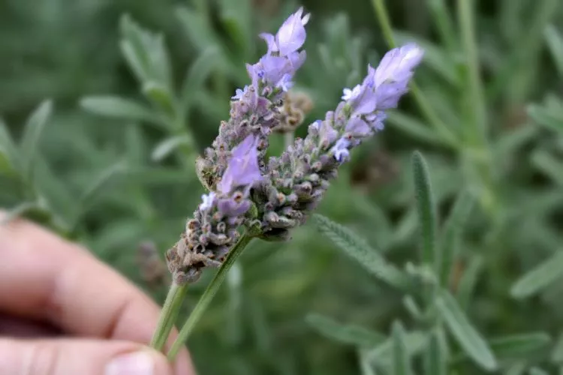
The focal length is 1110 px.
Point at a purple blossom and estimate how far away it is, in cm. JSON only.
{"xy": [281, 53], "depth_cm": 23.6}
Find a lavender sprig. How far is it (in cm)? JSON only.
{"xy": [331, 143], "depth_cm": 23.2}
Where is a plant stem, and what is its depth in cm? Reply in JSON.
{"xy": [209, 295], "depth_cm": 24.3}
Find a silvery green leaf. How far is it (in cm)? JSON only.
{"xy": [426, 207], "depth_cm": 28.1}
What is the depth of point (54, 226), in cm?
36.2
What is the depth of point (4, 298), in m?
0.341
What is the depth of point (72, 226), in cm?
36.5
